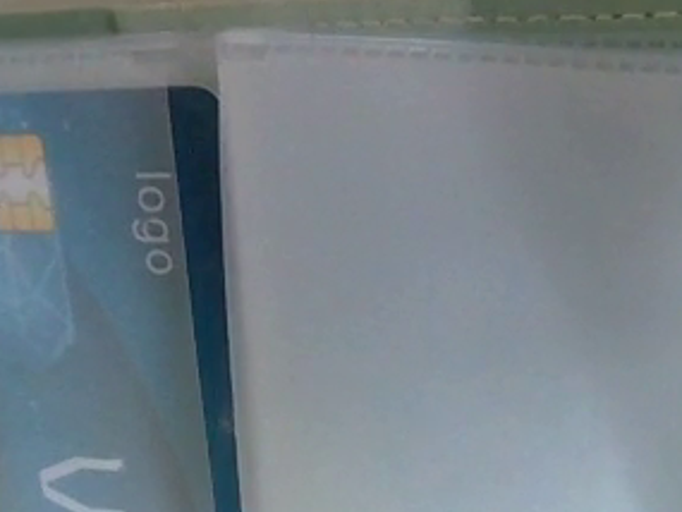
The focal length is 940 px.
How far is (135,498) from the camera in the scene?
116 mm

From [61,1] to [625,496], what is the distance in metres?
0.09

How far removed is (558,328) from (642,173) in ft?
0.05

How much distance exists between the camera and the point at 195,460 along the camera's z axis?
11.2 cm

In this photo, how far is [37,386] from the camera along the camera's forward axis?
118 mm

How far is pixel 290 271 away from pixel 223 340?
0.02 meters

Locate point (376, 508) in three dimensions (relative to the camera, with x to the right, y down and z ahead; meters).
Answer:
(0.004, 0.026, 0.095)

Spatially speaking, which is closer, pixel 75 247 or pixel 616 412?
pixel 616 412

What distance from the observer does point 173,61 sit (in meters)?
0.10

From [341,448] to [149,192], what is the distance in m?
0.04

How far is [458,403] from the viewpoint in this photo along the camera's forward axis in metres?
0.09

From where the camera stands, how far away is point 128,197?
0.351ft

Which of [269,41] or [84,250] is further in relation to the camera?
[84,250]

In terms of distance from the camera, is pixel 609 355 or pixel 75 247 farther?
pixel 75 247

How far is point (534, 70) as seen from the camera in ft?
0.27

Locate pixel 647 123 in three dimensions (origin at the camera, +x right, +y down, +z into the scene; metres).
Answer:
(0.027, -0.012, 0.079)

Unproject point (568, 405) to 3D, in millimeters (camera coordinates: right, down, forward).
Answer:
(21, 14, 86)

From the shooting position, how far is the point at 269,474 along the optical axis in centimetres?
10.0

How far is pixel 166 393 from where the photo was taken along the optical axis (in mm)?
111

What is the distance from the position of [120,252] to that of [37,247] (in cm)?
1.1
